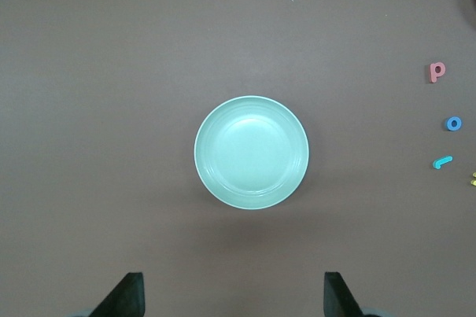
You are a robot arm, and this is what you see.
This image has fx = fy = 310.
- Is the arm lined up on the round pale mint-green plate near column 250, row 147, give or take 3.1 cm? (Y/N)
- N
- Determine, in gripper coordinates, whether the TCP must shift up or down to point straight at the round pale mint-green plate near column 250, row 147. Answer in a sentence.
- For pointing at the round pale mint-green plate near column 250, row 147, the required vertical shift in the gripper's frame is up.
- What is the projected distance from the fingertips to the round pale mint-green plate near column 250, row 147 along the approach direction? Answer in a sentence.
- Moving straight along its axis, the tool tip reaches the level of the round pale mint-green plate near column 250, row 147 after 0.384 m.
